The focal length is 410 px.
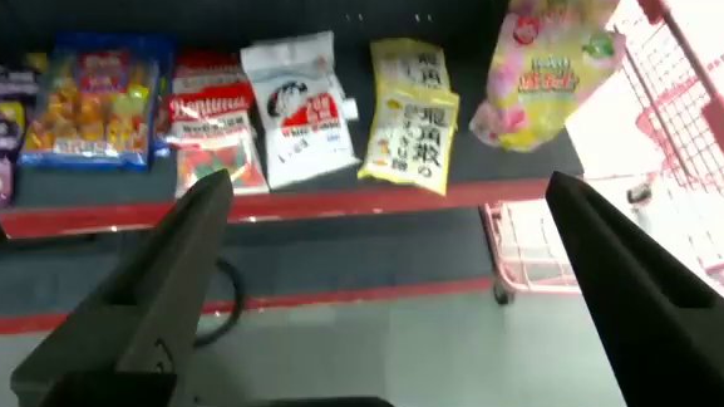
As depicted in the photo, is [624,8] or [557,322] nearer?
[624,8]

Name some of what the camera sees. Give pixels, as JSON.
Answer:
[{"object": "pink wire cart", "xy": [697, 111]}]

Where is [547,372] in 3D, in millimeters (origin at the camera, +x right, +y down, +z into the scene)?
(457, 418, 1037)

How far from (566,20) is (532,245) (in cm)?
58.6

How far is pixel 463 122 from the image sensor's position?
0.69 meters

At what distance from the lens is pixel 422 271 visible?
3.258ft

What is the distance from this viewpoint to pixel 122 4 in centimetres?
60.3

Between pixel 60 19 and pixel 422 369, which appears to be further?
pixel 422 369

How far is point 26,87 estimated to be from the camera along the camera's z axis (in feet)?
1.95

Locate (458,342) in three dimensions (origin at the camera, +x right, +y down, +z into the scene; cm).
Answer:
(23.6, 34.3, 103.0)

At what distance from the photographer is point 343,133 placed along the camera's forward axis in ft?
2.02

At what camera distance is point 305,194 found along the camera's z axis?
23.47 inches

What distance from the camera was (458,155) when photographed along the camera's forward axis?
666 mm

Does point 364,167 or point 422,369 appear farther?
point 422,369

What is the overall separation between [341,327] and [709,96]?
79.9cm

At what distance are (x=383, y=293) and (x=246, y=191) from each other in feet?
1.63

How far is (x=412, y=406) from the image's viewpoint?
970 mm

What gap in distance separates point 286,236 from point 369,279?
0.715 ft
